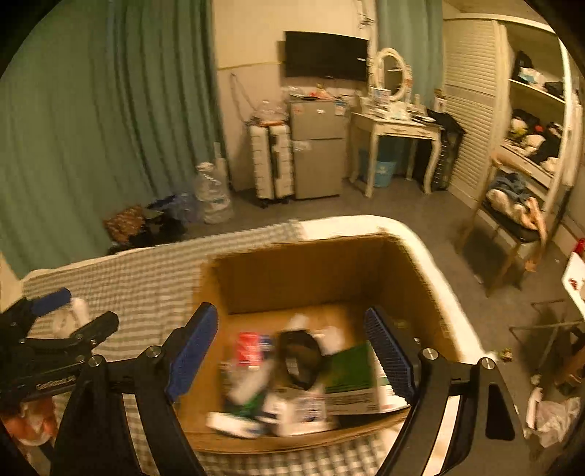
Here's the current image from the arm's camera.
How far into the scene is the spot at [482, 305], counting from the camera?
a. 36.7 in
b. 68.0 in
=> a
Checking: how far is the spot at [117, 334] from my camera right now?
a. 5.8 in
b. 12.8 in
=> b
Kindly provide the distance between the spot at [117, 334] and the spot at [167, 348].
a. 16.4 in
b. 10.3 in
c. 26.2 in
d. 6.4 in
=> a
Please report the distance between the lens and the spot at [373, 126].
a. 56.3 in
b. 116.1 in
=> a
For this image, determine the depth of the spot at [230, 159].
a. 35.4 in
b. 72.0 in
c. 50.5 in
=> b
